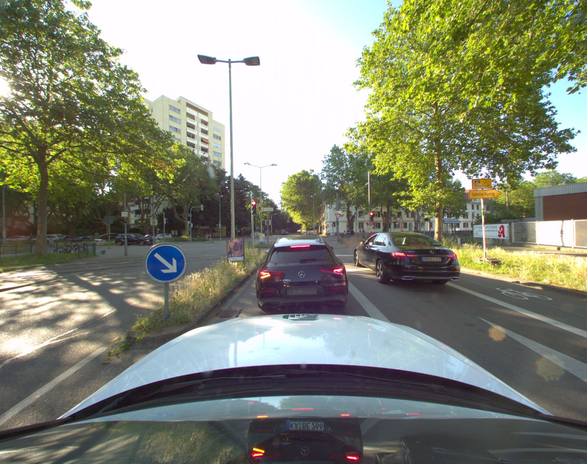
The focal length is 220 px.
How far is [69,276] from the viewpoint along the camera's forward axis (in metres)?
8.68

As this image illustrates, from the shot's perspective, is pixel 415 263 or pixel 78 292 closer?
pixel 415 263

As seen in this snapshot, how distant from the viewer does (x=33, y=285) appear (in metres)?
7.20

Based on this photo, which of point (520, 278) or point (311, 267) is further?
point (520, 278)

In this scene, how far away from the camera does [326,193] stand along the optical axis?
1754 inches

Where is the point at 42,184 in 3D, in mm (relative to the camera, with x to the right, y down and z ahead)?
(-19248, -3475, 16589)

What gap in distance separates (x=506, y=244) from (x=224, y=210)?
51792 millimetres

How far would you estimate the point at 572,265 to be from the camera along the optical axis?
6.47 meters

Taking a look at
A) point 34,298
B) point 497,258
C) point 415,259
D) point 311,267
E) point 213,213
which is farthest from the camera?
point 213,213

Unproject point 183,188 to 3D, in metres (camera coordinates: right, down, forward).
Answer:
(-19.11, -6.99, 36.68)

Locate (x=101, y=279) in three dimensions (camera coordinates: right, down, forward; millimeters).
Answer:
(-7129, 1759, 7992)

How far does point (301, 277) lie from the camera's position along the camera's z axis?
11.6ft

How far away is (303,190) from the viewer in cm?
6580

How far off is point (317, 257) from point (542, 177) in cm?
11638

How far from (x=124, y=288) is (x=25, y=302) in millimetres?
1896

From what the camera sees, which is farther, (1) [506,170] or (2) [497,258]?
(1) [506,170]

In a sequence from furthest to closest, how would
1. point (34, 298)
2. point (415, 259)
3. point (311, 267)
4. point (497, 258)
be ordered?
point (497, 258), point (34, 298), point (415, 259), point (311, 267)

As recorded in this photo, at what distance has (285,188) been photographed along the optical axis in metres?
65.0

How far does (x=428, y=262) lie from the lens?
5.32m

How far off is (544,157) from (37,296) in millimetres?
22490

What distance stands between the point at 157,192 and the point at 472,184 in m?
40.5

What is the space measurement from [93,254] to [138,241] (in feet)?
40.0

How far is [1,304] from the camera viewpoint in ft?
17.3
